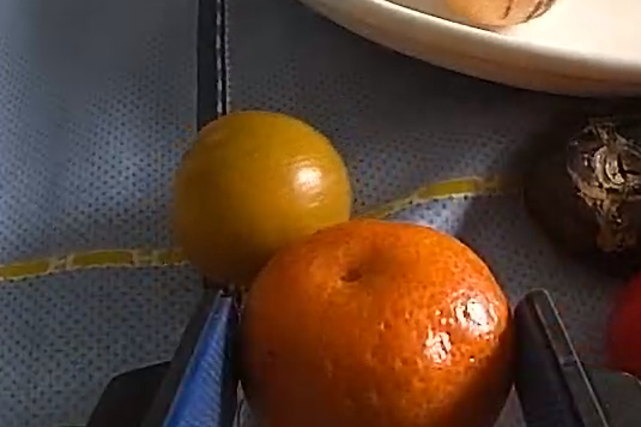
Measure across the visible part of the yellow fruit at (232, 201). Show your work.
Physical size ≈ 3.6 cm
Edge pixels: (175, 240), (326, 139)
Size in pixels = √((326 - 175)² + (240 - 139)²) = 182 px
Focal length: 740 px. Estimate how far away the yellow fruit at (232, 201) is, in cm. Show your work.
Depth = focal length · physical size / size in pixels = 740 · 3.6 / 182 = 14.6 cm
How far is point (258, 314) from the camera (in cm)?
11.5
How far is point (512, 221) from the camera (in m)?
0.17
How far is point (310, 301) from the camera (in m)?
0.11
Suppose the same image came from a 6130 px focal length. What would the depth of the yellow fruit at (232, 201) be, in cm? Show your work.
Depth = focal length · physical size / size in pixels = 6130 · 3.6 / 182 = 121.3 cm
